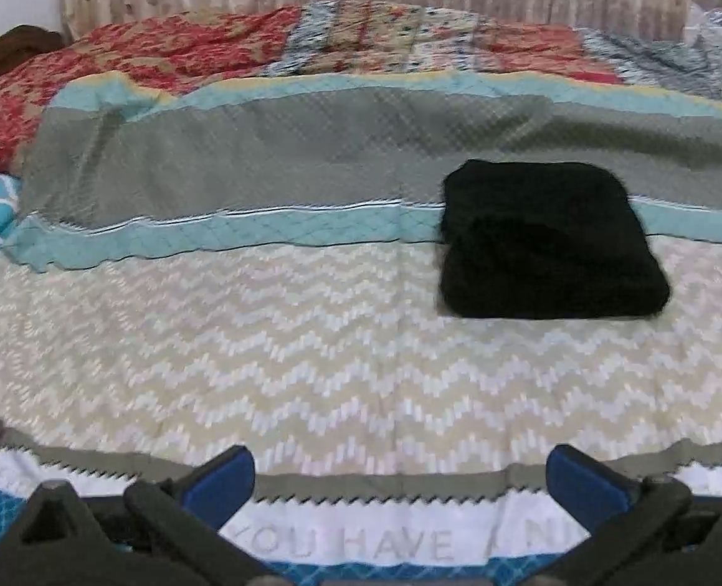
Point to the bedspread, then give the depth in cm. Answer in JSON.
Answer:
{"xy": [333, 363], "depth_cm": 35.0}

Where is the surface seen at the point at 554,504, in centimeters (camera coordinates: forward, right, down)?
(23.3, 11.1, 12.1)

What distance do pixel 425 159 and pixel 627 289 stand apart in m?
0.363

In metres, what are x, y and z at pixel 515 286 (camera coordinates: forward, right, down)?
(0.359, 0.122, -0.006)

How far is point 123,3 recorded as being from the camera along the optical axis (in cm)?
109.5

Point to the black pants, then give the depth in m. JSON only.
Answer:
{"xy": [551, 251], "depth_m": 0.346}

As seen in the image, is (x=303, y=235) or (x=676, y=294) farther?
(x=303, y=235)

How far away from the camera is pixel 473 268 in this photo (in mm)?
364

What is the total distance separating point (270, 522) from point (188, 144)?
59.6 cm

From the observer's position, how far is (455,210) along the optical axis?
1.247 ft

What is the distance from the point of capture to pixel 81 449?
29.4 centimetres

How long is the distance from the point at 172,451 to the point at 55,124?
0.686 metres

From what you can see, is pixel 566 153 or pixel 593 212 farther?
pixel 566 153

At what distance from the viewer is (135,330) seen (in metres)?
0.401

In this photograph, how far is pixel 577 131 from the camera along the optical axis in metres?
0.598

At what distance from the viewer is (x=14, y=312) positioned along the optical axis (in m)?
0.469

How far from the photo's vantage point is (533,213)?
358 millimetres

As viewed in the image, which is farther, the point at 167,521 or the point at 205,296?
the point at 205,296

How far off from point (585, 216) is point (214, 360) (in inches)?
13.25
